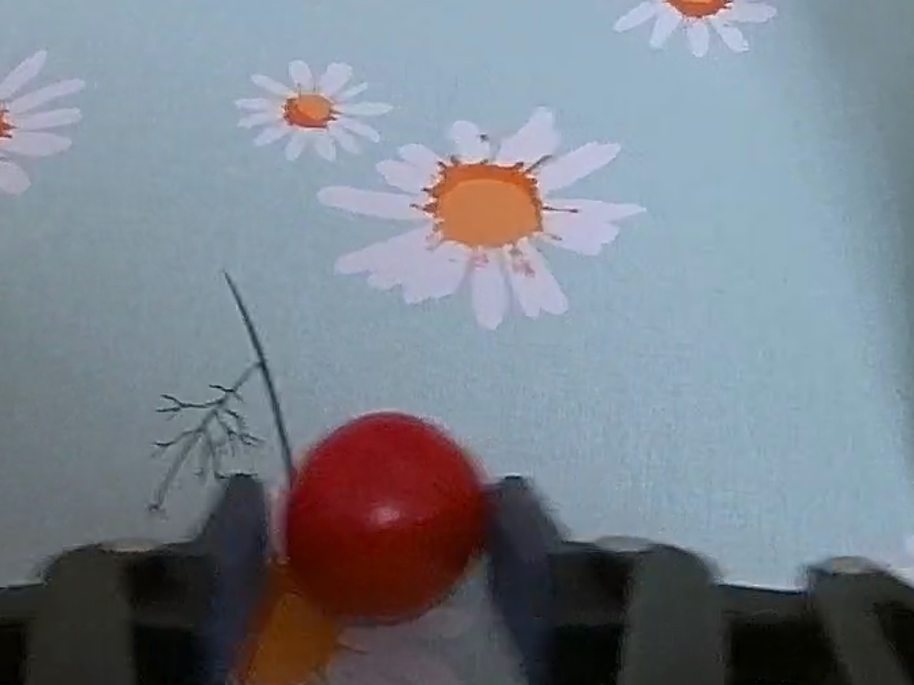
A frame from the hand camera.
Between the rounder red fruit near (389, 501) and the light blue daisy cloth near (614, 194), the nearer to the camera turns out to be the rounder red fruit.
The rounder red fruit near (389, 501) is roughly 2.7 cm across.
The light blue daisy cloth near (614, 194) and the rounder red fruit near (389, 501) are 11.5 cm apart.
